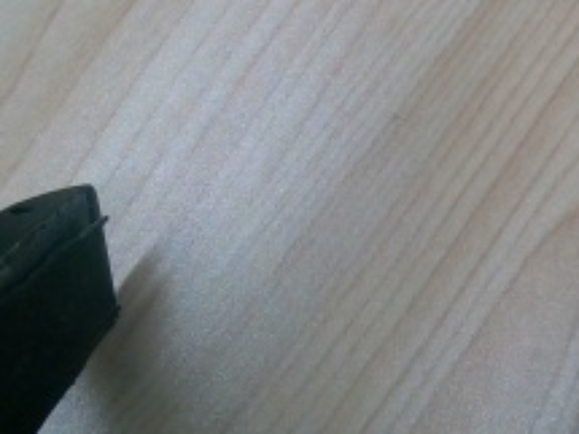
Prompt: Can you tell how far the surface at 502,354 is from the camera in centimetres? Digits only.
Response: 9.1

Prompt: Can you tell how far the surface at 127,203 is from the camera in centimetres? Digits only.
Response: 10.7

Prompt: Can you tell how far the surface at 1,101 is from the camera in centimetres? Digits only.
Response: 11.8

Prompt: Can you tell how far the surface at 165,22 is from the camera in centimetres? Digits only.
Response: 12.2

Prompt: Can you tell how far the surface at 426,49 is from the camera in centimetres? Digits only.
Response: 11.4

